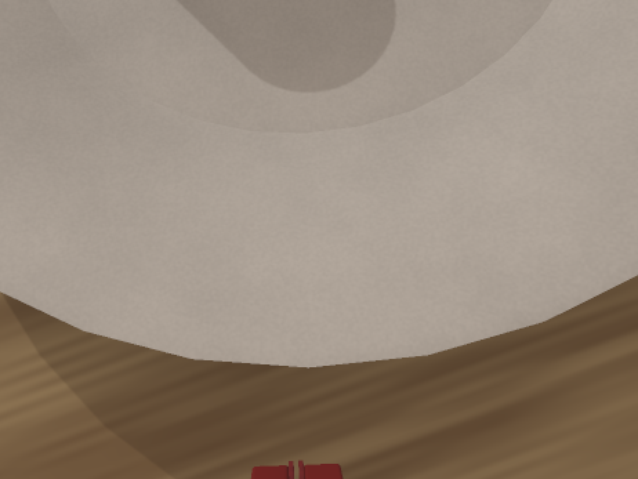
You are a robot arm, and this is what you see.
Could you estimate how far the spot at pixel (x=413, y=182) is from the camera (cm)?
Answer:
12 centimeters
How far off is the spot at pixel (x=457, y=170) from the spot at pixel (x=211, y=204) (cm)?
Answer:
5 centimeters
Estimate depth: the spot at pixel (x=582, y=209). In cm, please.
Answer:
11 centimeters
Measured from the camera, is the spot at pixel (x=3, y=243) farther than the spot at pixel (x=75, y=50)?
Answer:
no
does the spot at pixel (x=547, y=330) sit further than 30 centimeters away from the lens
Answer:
no
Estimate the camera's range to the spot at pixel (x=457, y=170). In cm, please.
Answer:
12 centimeters
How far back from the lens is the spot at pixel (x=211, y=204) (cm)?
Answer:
12 centimeters
